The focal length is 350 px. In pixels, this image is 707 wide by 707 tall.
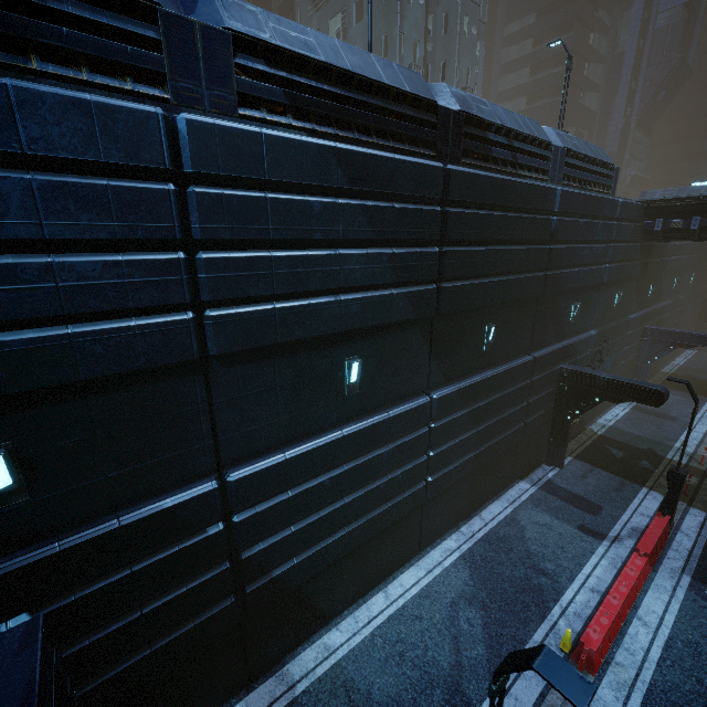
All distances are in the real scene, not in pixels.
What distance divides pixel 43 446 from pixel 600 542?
52.3ft

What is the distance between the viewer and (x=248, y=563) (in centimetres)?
739

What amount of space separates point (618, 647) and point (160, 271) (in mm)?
13807

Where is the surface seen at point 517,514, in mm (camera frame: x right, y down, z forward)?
(6399, 6270, 13789)

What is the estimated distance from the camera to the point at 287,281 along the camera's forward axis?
652 cm

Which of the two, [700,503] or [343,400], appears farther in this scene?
[700,503]

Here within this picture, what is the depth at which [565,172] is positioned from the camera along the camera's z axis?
12.8 metres

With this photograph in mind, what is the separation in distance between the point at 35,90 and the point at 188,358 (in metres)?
3.66

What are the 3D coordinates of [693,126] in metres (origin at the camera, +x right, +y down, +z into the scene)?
(51.08, -34.14, 53.16)

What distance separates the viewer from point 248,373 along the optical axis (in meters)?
6.67

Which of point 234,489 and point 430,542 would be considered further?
point 430,542

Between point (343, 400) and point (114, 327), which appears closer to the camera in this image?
point (114, 327)

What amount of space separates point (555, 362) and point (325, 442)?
11.7 m

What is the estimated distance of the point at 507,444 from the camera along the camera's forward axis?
13.9 m

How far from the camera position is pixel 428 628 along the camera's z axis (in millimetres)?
9734

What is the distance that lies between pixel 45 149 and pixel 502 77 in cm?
5531

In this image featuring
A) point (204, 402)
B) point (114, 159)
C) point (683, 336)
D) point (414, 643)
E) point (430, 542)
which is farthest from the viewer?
point (683, 336)

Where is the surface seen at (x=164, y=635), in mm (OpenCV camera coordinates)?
(-3569, 5318, 6660)

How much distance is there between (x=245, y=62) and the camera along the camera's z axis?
18.7ft

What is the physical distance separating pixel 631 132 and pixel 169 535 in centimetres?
6119

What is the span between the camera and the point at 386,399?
9.23 metres

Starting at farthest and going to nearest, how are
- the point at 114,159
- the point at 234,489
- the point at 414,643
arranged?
1. the point at 414,643
2. the point at 234,489
3. the point at 114,159

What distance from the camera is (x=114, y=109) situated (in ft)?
14.8
